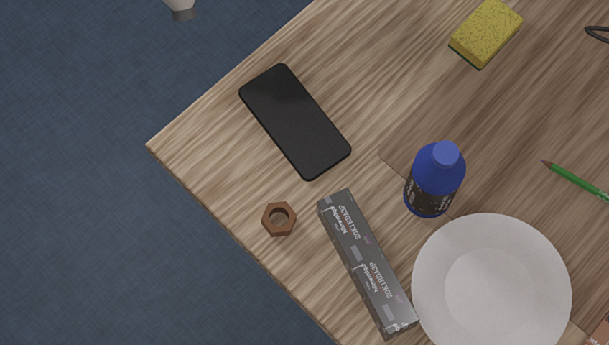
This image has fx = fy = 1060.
**In this picture, how far from the camera is the phone at (x=294, y=122)? Round it. Say it as you would aloud.**
four feet

**I'd like to know how much farther the surface at (x=128, y=327) is than the bottle at (x=434, y=179) from where the camera is. Round it. Say it as you would aloud.**
three feet

**How far is the surface at (x=317, y=327) beyond the surface at (x=454, y=323) as seen from the camera? Round it. Say it as you would aloud.**
three feet

**Check: the box at (x=366, y=264) nearer than 2 feet to camera? Answer yes or no.**
no

**depth check: the surface at (x=229, y=65) vs the surface at (x=222, y=93), which is farther**
the surface at (x=229, y=65)

**In this photo, does the nut at (x=280, y=208) lie less than 2.9 feet from the point the shot was taken from? Answer yes or no.**
no

**What depth does the camera see the surface at (x=558, y=337) at? Round it. Say it as you would aloud.**
four feet

**Less than 3 feet from the camera: is that where the surface at (x=327, y=155) is? Answer yes or no.**
no

